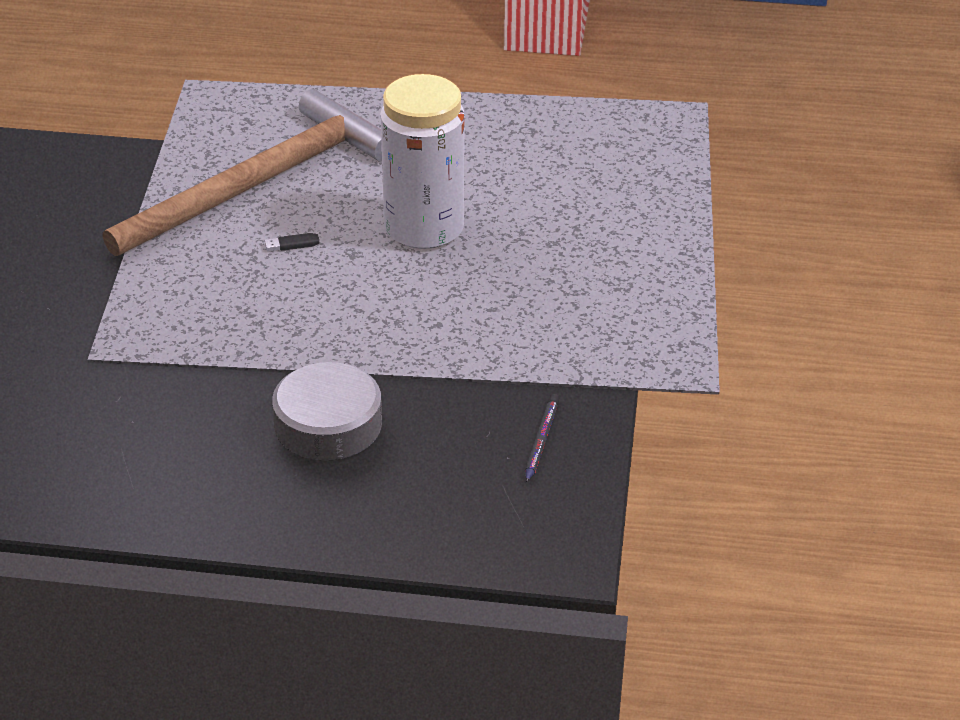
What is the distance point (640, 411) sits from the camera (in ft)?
8.691

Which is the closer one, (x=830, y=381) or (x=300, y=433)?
(x=300, y=433)

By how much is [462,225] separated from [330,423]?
0.303 metres

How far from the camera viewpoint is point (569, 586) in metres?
1.380

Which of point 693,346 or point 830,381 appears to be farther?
point 830,381

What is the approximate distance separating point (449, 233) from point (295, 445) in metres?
0.293

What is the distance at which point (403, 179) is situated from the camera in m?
1.631

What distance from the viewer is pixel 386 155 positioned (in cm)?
163.2

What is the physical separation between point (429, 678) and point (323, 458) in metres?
0.327

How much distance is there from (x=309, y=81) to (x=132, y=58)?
32.4cm

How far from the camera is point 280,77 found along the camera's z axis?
3.303 metres

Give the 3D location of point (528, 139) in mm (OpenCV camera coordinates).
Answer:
(46, -210, 1815)

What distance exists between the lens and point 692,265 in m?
1.667

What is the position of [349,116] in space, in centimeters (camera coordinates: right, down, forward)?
(-12.3, -23.0, 179.5)

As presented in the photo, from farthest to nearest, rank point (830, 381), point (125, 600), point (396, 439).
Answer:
1. point (830, 381)
2. point (396, 439)
3. point (125, 600)

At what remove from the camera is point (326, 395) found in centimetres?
148.4

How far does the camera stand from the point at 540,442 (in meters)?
1.484
